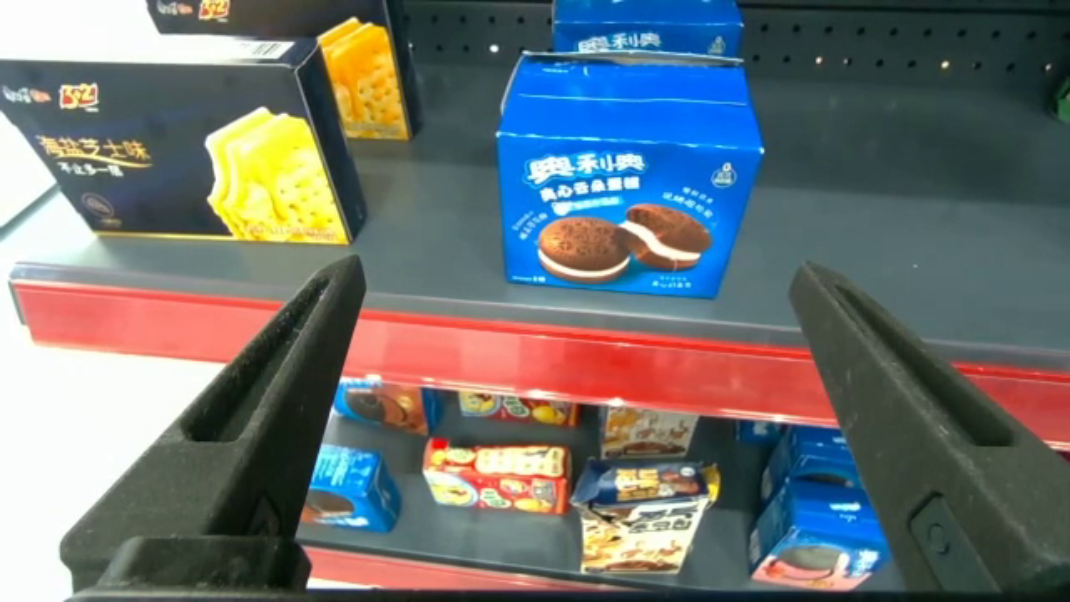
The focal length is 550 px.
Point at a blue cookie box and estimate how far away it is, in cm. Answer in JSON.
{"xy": [637, 131], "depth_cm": 21.4}
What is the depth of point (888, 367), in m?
0.093
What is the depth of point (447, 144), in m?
0.353
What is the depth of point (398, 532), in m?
0.565
